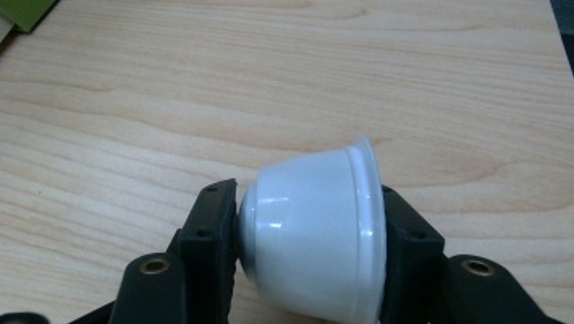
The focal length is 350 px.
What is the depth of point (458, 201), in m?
0.143
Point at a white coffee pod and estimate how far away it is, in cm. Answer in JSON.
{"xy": [311, 214], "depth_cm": 7.9}
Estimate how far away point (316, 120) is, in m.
0.164
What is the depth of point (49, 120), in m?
0.165
